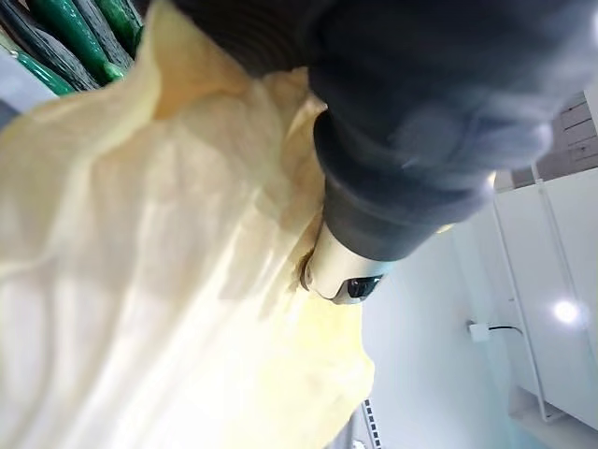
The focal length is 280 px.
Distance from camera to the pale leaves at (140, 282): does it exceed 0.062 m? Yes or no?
yes
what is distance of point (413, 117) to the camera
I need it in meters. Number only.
0.063
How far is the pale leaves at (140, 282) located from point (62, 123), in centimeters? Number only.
6.6
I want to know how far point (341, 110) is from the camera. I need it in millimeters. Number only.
70
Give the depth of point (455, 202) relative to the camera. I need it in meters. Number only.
0.085
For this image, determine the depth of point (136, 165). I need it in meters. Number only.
0.110
